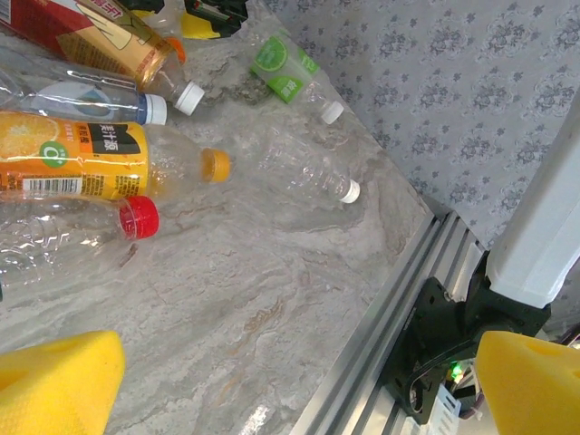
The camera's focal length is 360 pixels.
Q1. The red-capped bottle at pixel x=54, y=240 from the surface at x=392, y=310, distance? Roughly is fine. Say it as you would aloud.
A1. thirty-six centimetres

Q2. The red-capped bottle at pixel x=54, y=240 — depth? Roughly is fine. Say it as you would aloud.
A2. twenty-four centimetres

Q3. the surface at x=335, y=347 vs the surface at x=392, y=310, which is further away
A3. the surface at x=392, y=310

